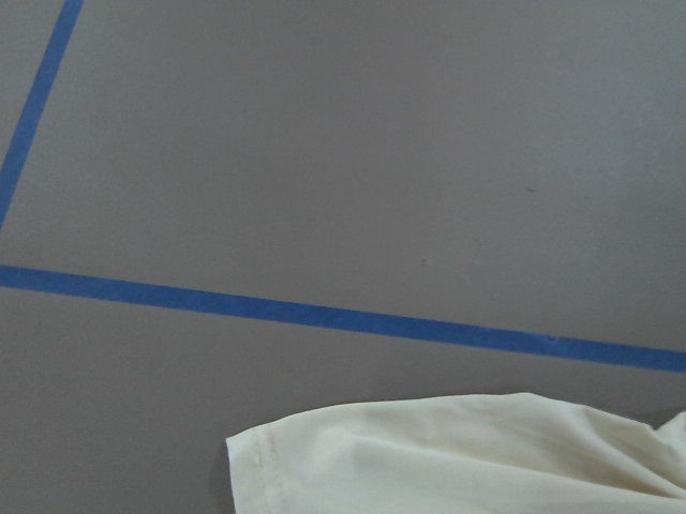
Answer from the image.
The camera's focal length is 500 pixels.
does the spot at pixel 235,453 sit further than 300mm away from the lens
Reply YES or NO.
NO.
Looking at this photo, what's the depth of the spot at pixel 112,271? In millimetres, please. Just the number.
229
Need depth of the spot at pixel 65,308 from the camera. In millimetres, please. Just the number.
222
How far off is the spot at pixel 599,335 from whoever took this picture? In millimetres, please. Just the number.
234
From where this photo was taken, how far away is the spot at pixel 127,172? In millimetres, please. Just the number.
246
